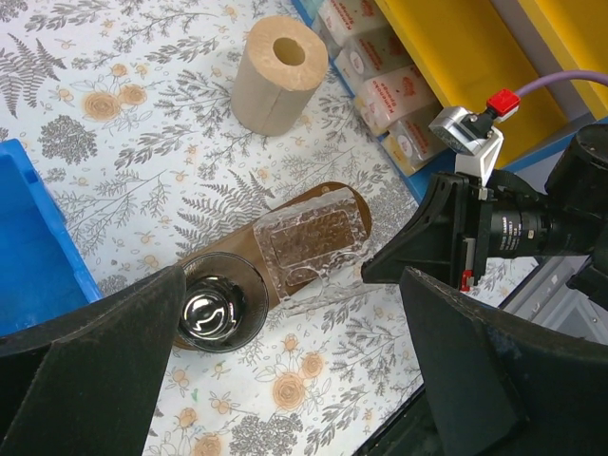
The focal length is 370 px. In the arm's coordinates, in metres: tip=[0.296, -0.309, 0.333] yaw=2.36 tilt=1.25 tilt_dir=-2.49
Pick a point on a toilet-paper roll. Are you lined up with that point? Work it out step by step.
Toilet-paper roll: pixel (283, 62)
Spot straight below the gripper: (205, 327)
Offset right in the picture ≈ 0.067 m
Offset up in the picture ≈ 0.327 m
Picture right, in the arm's axes = (cos(yaw), sin(yaw)) = (cos(2.36), sin(2.36)) = (-0.710, 0.704)
Picture up, in the arm's axes = (-sin(yaw), cos(yaw)) = (-0.704, -0.710)
Move = offset right × picture right + offset up × picture up = 0.067 × (-0.710, 0.704) + 0.327 × (-0.704, -0.710) = (-0.278, -0.185) m
New position = tip + move = (0.296, -0.309) + (-0.278, -0.185) = (0.018, -0.494) m
Length of the move = √((-0.278)² + (-0.185)²) = 0.334 m
Lined up (within 0.02 m)? 0.334 ≥ 0.02, so no
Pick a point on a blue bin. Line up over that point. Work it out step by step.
Blue bin: pixel (47, 282)
Spot straight below the gripper: (205, 327)
Offset right in the picture ≈ -0.150 m
Offset up in the picture ≈ 0.045 m
Picture right, in the arm's axes = (cos(yaw), sin(yaw)) = (cos(2.36), sin(2.36)) = (-0.710, 0.704)
Picture up, in the arm's axes = (-sin(yaw), cos(yaw)) = (-0.704, -0.710)
Move = offset right × picture right + offset up × picture up = -0.150 × (-0.710, 0.704) + 0.045 × (-0.704, -0.710) = (0.075, -0.138) m
New position = tip + move = (0.296, -0.309) + (0.075, -0.138) = (0.371, -0.447) m
Length of the move = √(0.075² + (-0.138)²) = 0.157 m
Lined up already (within 0.02 m)? 0.157 ≥ 0.02, so no
